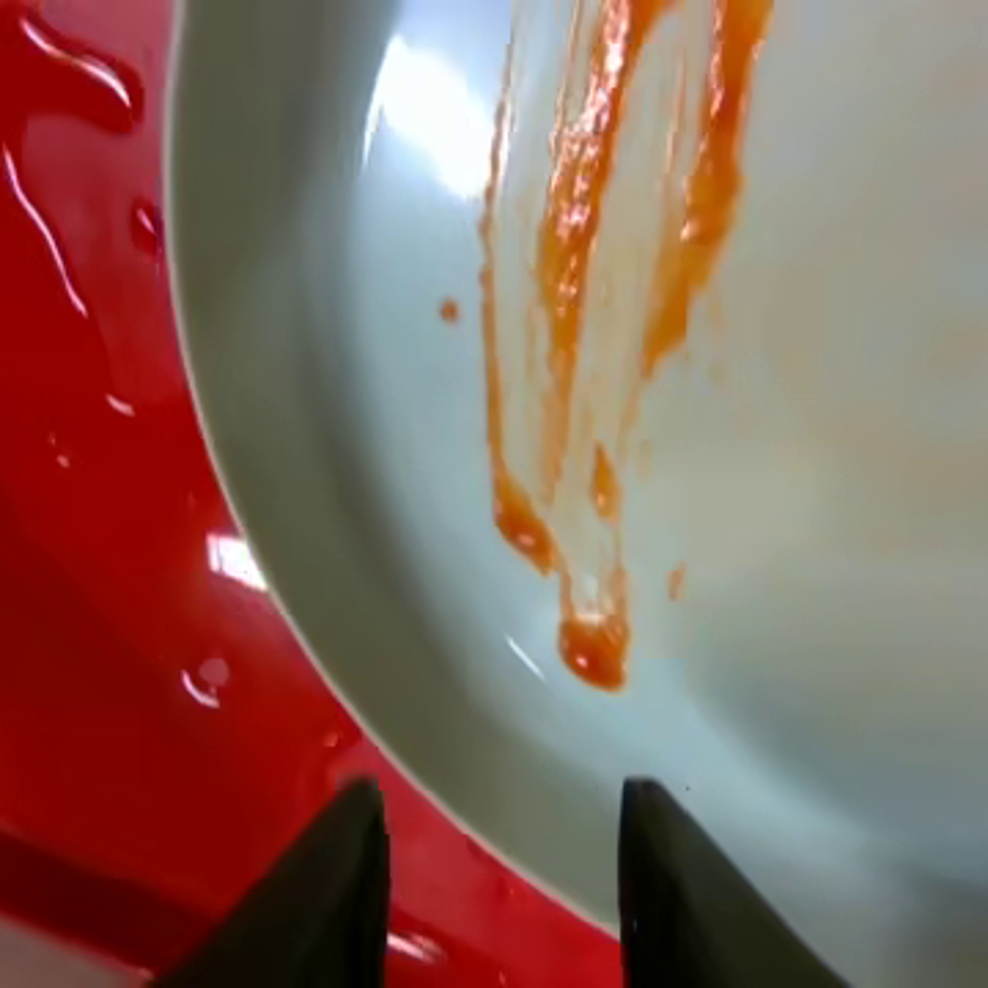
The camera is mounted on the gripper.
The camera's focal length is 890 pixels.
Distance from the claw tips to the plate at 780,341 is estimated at 6.4 cm.
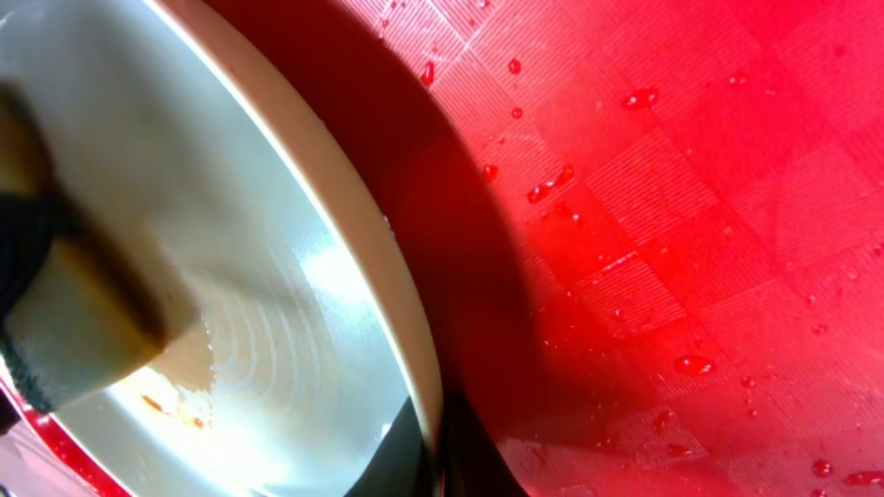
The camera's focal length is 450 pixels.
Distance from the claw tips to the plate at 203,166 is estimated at 7.2 cm.
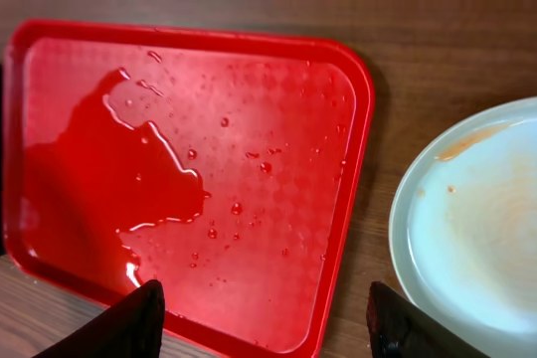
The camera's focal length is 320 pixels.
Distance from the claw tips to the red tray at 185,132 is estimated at 24.5 cm.
